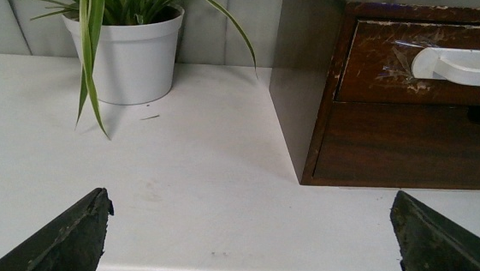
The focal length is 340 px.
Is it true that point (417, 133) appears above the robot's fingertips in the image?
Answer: Yes.
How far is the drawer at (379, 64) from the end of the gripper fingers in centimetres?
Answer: 27 cm.
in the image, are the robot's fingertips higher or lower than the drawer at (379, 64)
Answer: Lower.
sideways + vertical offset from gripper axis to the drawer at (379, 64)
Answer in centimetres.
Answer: Right by 14 cm and down by 3 cm.
